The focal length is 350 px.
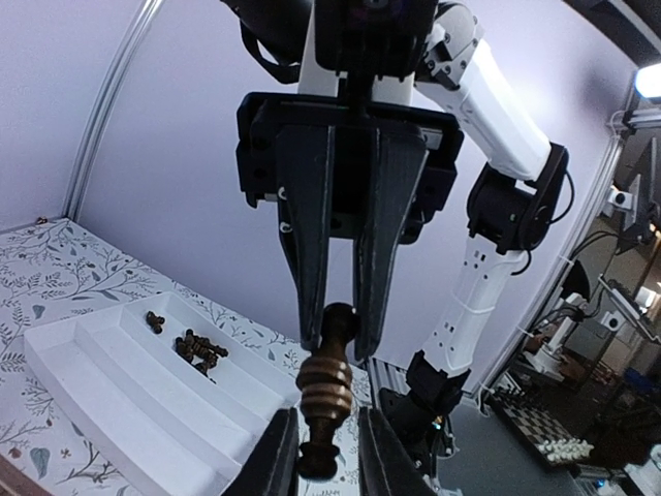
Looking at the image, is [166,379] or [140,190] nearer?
[166,379]

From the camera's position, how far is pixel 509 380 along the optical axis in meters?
0.936

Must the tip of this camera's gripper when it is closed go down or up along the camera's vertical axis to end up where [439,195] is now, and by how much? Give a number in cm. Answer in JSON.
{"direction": "up", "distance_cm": 7.5}

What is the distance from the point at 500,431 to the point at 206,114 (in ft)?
2.892

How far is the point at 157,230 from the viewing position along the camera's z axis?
2.158 feet

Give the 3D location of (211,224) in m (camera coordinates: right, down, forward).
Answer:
(-0.224, -0.036, 0.652)

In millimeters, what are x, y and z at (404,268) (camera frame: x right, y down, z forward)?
(150, 48, 679)

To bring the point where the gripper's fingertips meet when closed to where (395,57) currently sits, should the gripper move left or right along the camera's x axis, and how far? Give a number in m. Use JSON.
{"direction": "right", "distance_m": 0.022}

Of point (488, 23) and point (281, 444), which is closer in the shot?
point (281, 444)

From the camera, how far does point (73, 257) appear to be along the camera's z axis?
0.501m

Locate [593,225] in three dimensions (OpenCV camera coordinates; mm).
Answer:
(590, -40, 630)

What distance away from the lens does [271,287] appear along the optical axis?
2.203ft

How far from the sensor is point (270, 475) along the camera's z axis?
60 millimetres

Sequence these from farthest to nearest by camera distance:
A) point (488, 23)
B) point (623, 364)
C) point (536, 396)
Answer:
point (623, 364) > point (536, 396) > point (488, 23)

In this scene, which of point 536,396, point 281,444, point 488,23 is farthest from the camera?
point 536,396

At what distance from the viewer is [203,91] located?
1.976ft

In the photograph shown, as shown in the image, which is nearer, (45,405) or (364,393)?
(45,405)

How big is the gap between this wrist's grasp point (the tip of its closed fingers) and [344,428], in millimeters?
427

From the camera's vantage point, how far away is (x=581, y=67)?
55.7cm

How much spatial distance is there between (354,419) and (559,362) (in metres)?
1.089

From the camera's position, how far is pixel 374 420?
0.269ft

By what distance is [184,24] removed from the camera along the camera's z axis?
575mm

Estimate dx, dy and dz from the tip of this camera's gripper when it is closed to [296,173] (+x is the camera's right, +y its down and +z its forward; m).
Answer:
(-0.011, -0.076, 0.028)

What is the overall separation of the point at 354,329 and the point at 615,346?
4964mm

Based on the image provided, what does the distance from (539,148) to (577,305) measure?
1.823 feet

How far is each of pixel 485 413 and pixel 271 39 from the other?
2.617 feet

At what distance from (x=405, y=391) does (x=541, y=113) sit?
24.38 inches
